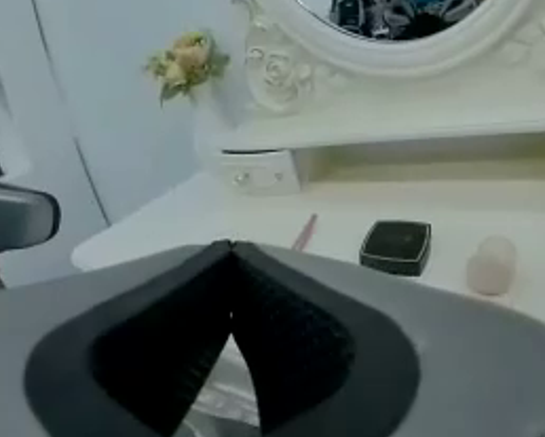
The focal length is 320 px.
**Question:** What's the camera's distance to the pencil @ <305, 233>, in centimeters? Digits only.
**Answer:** 44.0

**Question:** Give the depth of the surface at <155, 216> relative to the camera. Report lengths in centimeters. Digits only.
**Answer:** 58.6

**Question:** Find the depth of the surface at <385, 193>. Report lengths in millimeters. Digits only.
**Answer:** 465

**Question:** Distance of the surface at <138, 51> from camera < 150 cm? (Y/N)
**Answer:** Y

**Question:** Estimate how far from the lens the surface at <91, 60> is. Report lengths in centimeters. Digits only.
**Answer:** 93.4

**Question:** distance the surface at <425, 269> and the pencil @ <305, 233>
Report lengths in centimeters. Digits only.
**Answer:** 16.1

